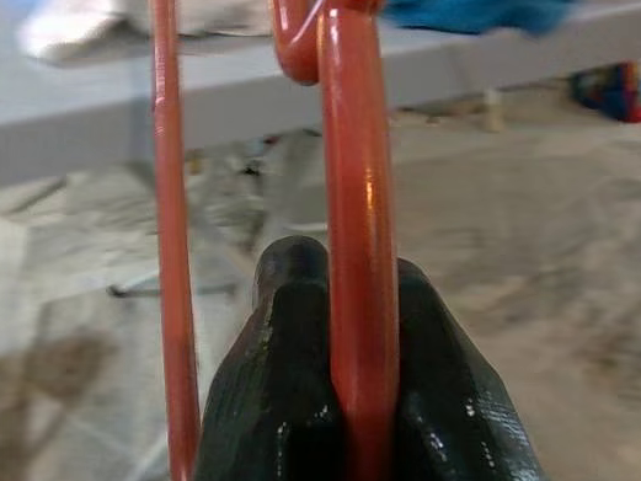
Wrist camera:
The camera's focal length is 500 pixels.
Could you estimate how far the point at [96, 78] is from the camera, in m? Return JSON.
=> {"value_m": 0.273}
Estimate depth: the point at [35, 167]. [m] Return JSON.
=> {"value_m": 0.261}
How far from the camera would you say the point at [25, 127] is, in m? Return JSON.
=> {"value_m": 0.247}
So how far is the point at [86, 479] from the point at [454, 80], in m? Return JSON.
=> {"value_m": 0.874}
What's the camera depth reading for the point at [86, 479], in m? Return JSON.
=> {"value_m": 0.836}
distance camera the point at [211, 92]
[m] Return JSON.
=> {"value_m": 0.260}
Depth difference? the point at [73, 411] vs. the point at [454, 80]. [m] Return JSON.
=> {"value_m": 0.617}
